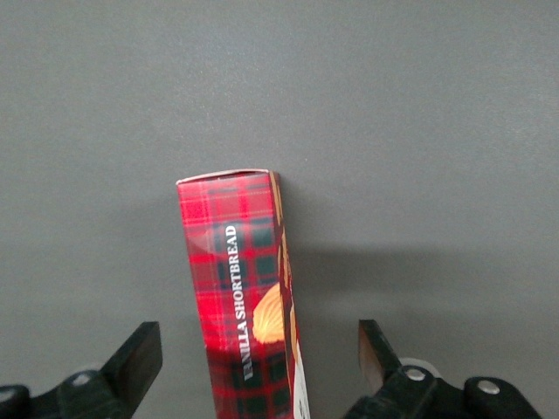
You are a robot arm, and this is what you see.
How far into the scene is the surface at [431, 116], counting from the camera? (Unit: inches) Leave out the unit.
9.2
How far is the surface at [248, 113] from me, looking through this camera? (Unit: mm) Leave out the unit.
234
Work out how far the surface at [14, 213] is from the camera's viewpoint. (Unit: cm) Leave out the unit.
23.9
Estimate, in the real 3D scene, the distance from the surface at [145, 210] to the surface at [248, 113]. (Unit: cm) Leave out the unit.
10.0
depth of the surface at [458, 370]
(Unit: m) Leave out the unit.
0.250
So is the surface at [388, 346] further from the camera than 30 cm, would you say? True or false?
False
